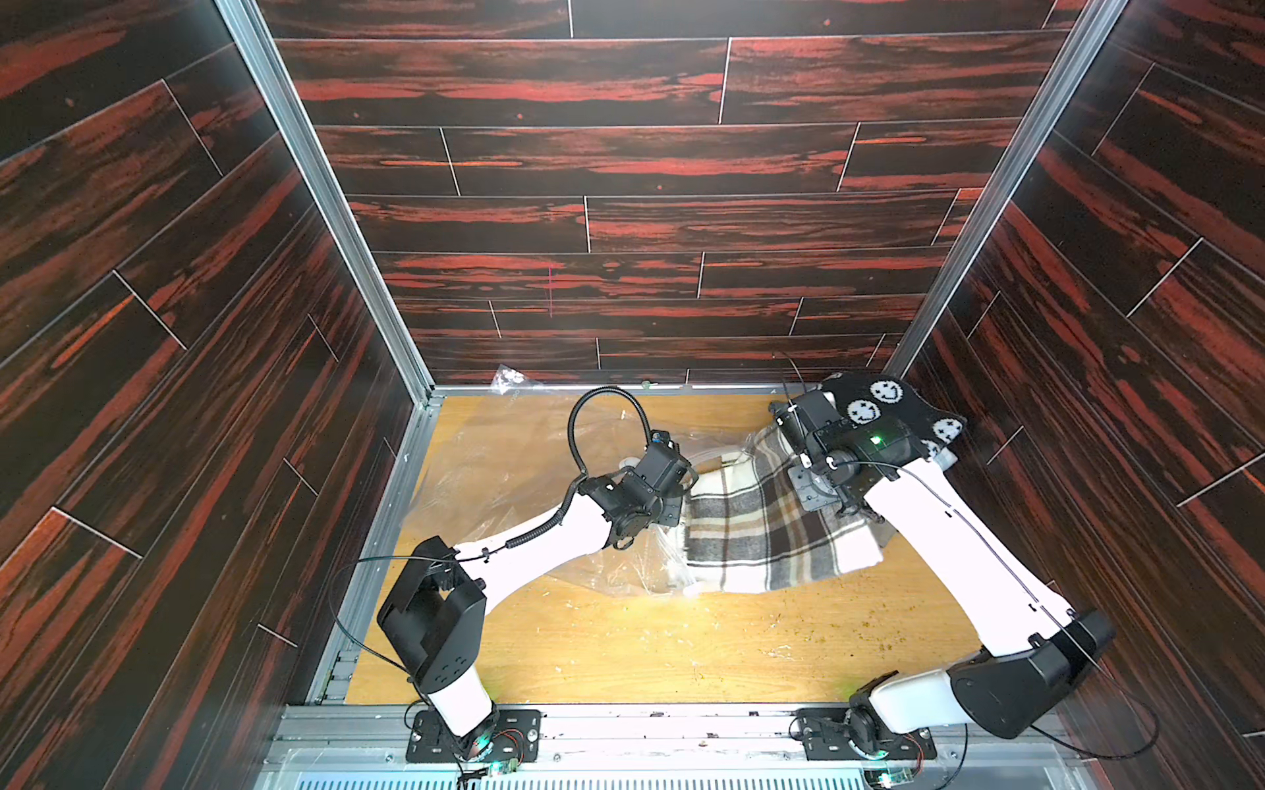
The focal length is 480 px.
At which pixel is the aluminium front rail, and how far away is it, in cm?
(580, 749), 74.4 cm
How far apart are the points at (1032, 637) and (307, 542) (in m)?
0.989
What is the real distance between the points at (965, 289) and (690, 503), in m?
0.707
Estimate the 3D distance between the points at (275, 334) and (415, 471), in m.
0.416
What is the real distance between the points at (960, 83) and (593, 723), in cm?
116.0
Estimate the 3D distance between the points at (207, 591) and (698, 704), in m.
0.726
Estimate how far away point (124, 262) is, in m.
0.533
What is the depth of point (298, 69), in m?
0.731
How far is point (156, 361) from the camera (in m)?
0.564
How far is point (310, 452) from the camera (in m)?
0.833
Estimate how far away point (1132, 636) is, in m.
0.649
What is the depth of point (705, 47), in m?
0.697
